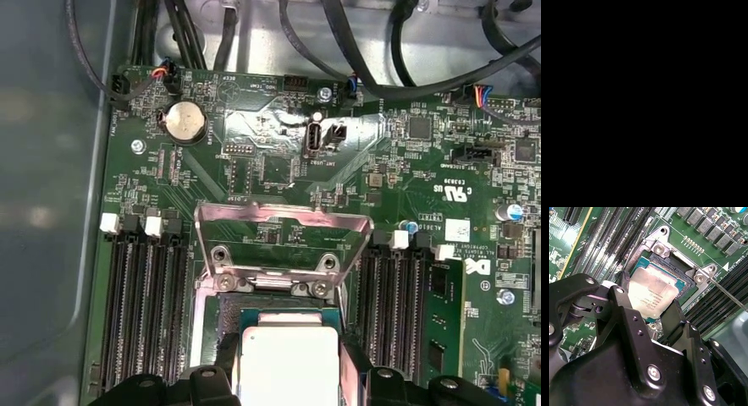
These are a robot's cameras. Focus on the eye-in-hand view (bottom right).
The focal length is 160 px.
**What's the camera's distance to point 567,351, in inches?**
About 8.3in

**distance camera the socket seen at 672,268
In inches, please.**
About 6.0in

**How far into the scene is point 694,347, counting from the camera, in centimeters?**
About 9.9cm

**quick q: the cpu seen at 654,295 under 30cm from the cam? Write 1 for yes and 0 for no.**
1

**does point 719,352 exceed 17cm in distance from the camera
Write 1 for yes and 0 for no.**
0

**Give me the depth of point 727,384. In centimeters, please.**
About 10.1cm

